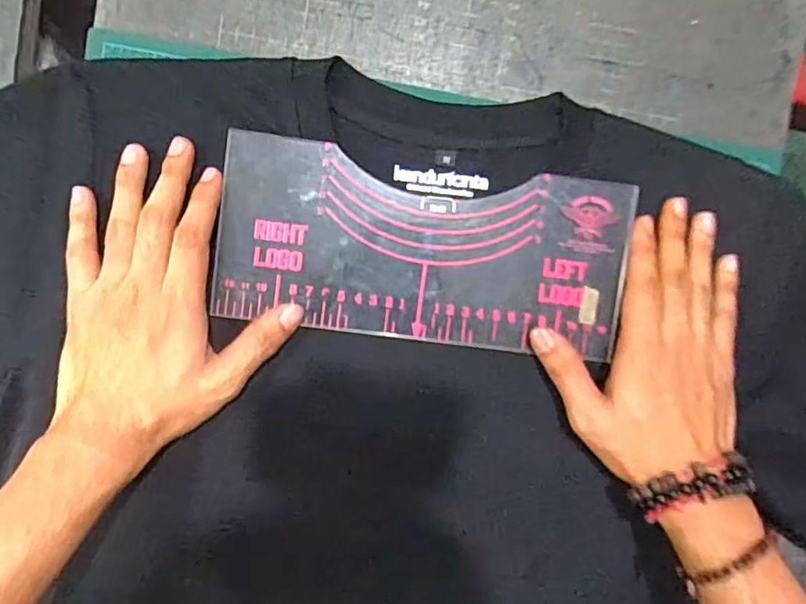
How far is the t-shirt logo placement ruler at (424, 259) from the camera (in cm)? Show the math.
Edge pixels: (218, 221), (624, 278)
Actual span ~ 25.9 cm
Span in pixels = sqrt((624 - 218)**2 + (278 - 221)**2) = 410 px
Focal length ~ 560 px
Depth = focal length * actual span / span in pixels = 560 * 25.9 / 410 = 35.4 cm
